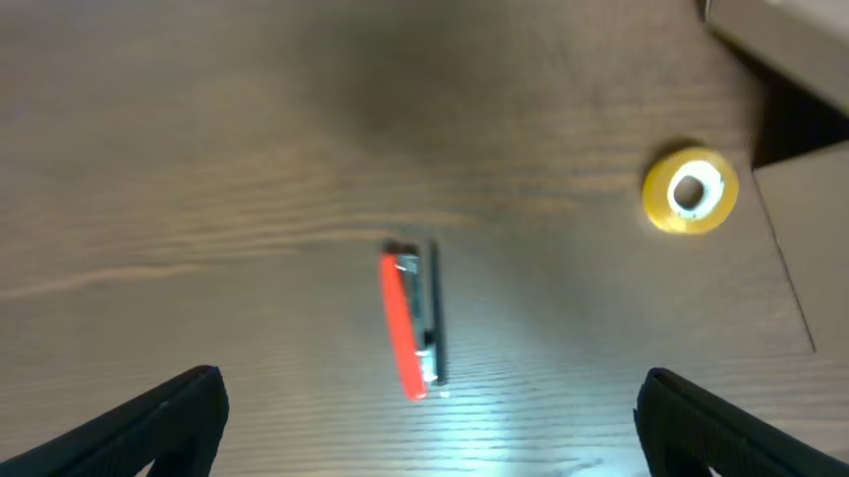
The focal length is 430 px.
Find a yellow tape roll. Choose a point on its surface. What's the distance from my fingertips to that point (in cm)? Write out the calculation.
Where the fingertips would meet: at (423, 391), depth ≈ 9.5 cm
Yellow tape roll: at (697, 163), depth ≈ 28.4 cm
Ahead = object depth - fingertip depth = 28.4 - 9.5 = 18.9 cm
Right of the fingertips ≈ 18.0 cm
Down from the fingertips ≈ -8.4 cm
Straight-line distance = √(ahead² + right² + down²) = √(18.9² + 18.0² + (-8.4)²) = 27.4 cm
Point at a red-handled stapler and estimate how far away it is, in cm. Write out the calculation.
Position in the image: (417, 337)
Opposite edges: (408, 244), (420, 398)
Size in the image = √((420 - 408)² + (398 - 244)²) = 154 px
True size ≈ 11.0 cm
Depth = focal length · true size / size in the image = 430 · 11.0 / 154 = 30.7 cm
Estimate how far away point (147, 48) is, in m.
0.343
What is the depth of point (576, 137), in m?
0.309
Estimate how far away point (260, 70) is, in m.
0.333
